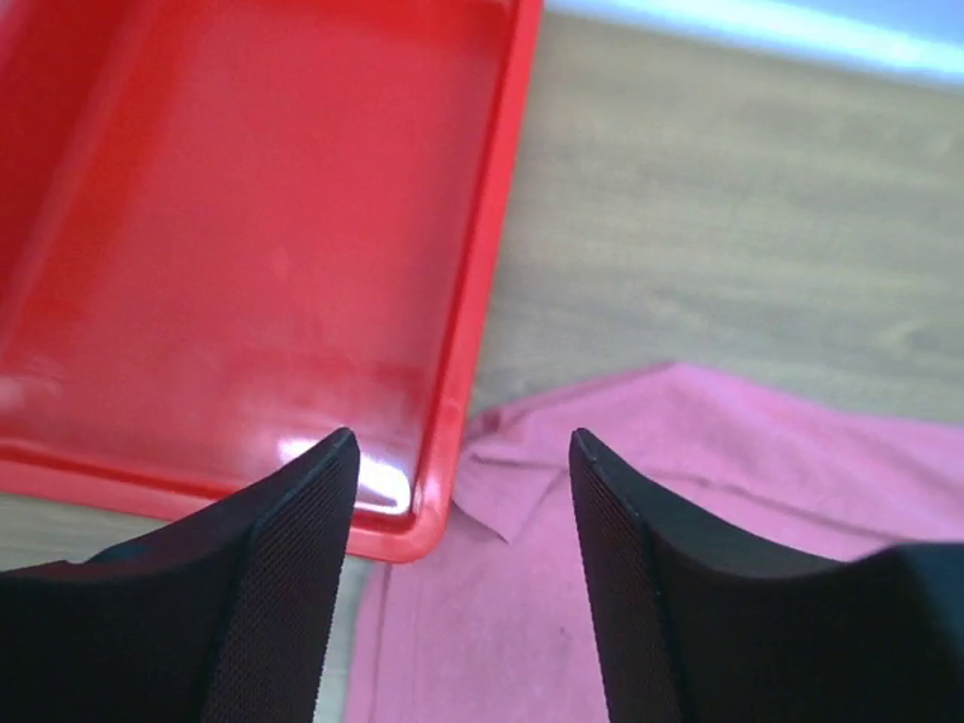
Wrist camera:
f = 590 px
fingertip distance (the pink cloth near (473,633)) (inches): 8.6
